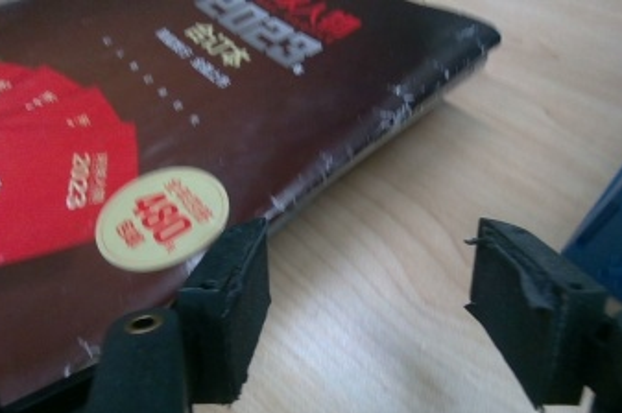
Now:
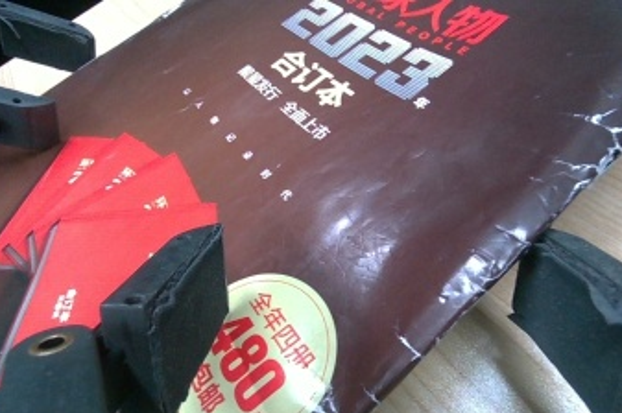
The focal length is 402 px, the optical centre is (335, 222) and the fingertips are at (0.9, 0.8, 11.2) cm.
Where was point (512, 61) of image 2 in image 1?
[359, 50]
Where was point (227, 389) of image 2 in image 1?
[147, 235]
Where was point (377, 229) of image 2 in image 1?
[260, 143]
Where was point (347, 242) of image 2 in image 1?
[239, 150]
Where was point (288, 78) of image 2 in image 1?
[199, 42]
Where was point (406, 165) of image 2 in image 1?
[283, 107]
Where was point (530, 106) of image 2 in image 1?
[365, 79]
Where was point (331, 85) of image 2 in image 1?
[233, 52]
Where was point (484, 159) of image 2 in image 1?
[333, 107]
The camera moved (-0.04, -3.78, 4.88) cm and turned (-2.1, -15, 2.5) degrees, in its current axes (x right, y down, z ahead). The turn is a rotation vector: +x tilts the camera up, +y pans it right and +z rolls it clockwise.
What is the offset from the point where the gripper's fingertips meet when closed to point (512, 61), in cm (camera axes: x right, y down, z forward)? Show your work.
In image 1: (359, 50)
Lens distortion: small
With the camera's turn undone = (359, 50) rotated by (2.1, 15, -2.5) degrees = (462, 20)
Shift in x = 462 - 512 = -50 px
Pixels from centre = 462 - 335 = 127 px
Depth = (focal length * move right - pixels from centre * move ahead) / shift = (402 * (-0.04) - 127 * 4.88) / (-50) = (-16.08 - 619.76) / (-50) = -635.84 / (-50) = 12.7 cm
Right of the camera = (x - centre x) * depth / focal length = (512 - 335) * 12.7 / 402 = 5.6 cm
Down from the camera = (y - centre y) * depth / focal length = (61 - 222) * 12.7 / 402 = -5.1 cm
From the fingertips = (right, down, depth) - fingertips = (5.6, -5.1, 12.7) - (0.9, 0.8, 11.2) = (4.7, -5.9, 1.5) cm
If I closed now, would that point be between the fingertips? no
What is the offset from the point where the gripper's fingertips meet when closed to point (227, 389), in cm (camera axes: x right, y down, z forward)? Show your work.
In image 1: (147, 235)
Lens distortion: small
With the camera's turn undone = (147, 235) rotated by (2.1, 15, -2.5) degrees = (264, 225)
Shift in y = 225 - 389 = -164 px
Pixels from centre = 225 - 222 = 3 px
Depth = (focal length * move down - pixels from centre * move ahead) / shift = (402 * (-3.78) - 3 * 4.88) / (-164) = (-1519.56 - 14.64) / (-164) = -1534.2 / (-164) = 9.4 cm
Right of the camera = (x - centre x) * depth / focal length = (227 - 335) * 9.4 / 402 = -2.5 cm
Down from the camera = (y - centre y) * depth / focal length = (389 - 222) * 9.4 / 402 = 3.9 cm
From the fingertips = (right, down, depth) - fingertips = (-2.5, 3.9, 9.4) - (0.9, 0.8, 11.2) = (-3.4, 3.1, -1.8) cm
If I closed now, would that point be between the fingertips? no
